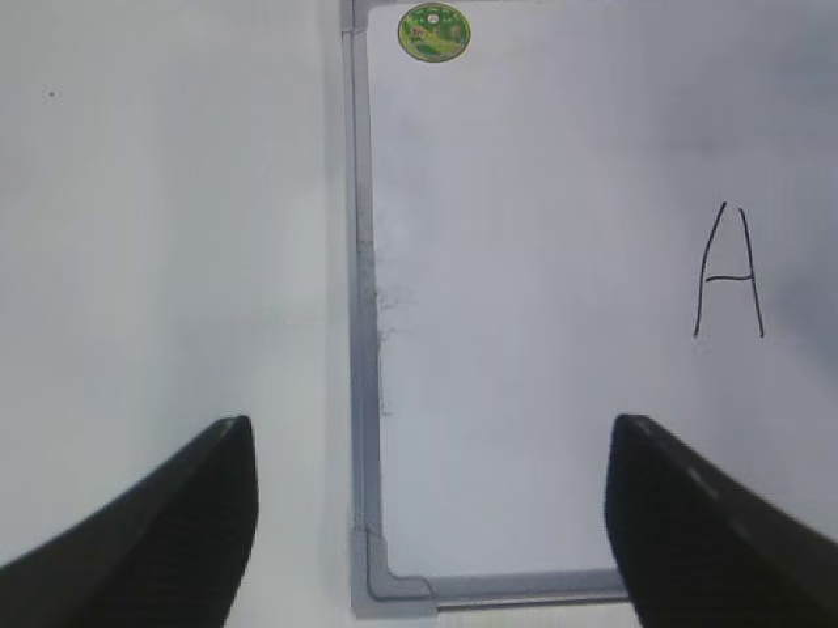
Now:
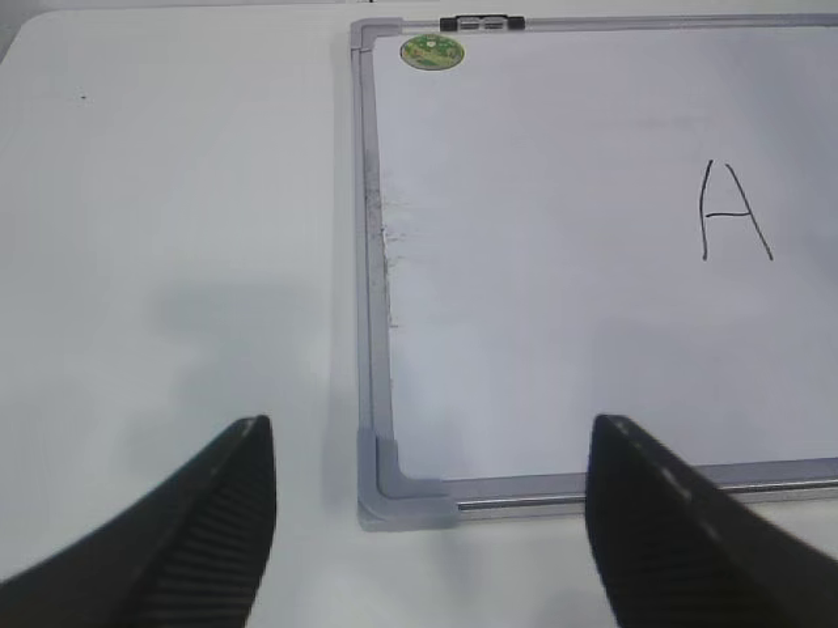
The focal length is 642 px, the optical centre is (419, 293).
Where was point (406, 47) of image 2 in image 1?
[404, 24]
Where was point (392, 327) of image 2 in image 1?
[383, 415]
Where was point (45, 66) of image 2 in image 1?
[4, 54]
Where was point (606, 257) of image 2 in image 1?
[598, 331]
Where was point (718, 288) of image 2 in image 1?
[702, 372]
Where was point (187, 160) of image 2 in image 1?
[173, 196]
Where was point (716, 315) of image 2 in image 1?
[695, 405]
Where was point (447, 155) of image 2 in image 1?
[444, 191]
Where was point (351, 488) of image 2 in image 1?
[346, 584]
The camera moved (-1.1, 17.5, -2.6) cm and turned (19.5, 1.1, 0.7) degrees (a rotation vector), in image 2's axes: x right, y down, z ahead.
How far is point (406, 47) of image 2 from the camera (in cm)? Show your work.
Same point in image 1: (404, 24)
Lens distortion: small
Corrected for the turn = (404, 24) rotated by (-19.5, -1.1, -0.7) degrees = (391, 257)
Parallax in y = 257 - 47 = 210 px
Pixels from centre = 257 - 293 = -36 px
Depth = (focal length * move down - pixels from centre * move ahead) / parallax = (642 * 17.5 - (-36) * (-2.6)) / 210 = (11235 - 93.6) / 210 = 11141.4 / 210 = 53.1 cm
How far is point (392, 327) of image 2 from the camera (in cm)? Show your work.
Same point in image 1: (383, 415)
Lens distortion: small
Corrected for the turn = (383, 415) rotated by (-19.5, -1.1, -0.7) degrees = (368, 669)
Parallax in y = 669 - 327 = 342 px
Pixels from centre = 669 - 293 = 376 px
Depth = (focal length * move down - pixels from centre * move ahead) / parallax = (642 * 17.5 - 376 * (-2.6)) / 342 = (11235 - (-977.6)) / 342 = 12212.6 / 342 = 35.7 cm
